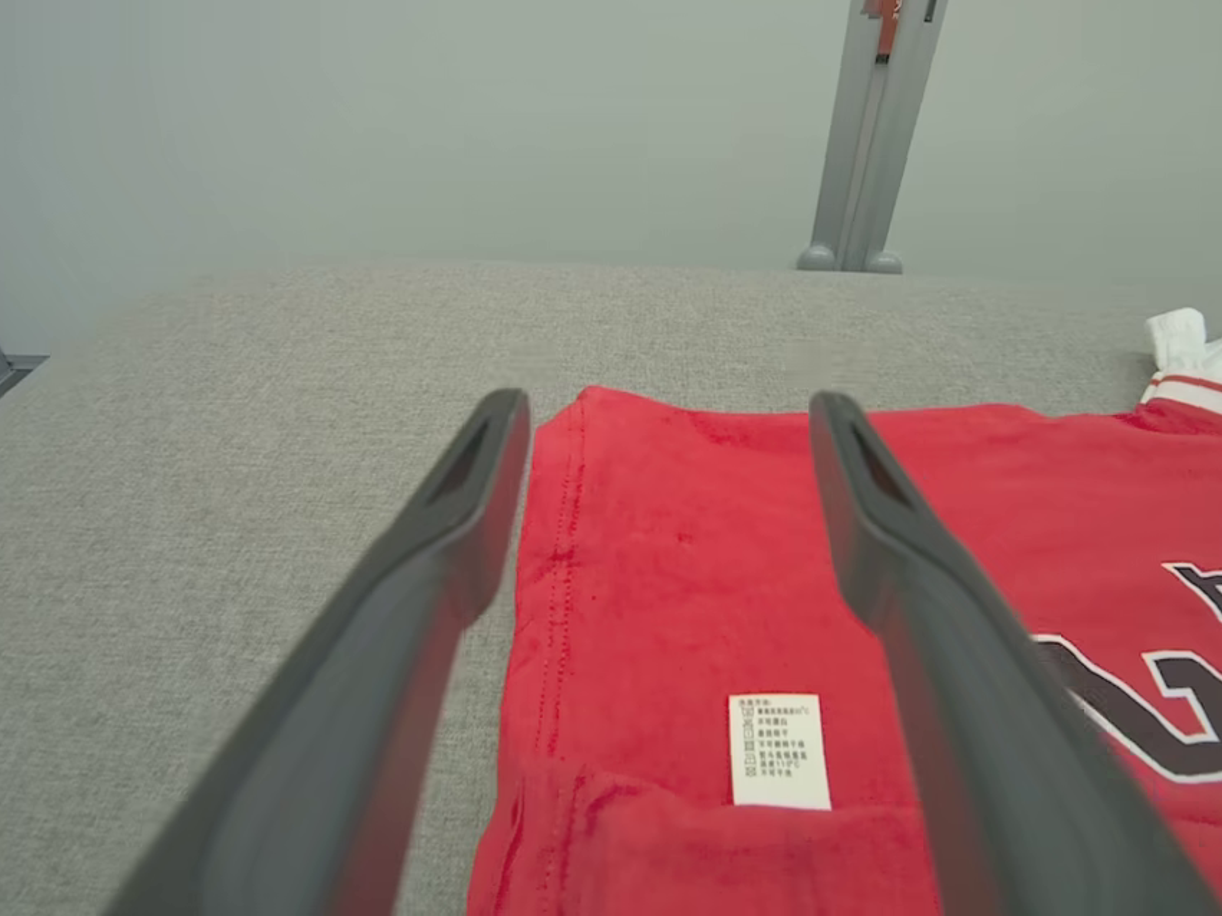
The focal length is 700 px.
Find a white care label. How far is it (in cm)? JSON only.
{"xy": [779, 745], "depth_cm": 19.6}
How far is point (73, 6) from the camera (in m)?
0.620
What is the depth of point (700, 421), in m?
0.295
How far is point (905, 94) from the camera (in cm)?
65.5
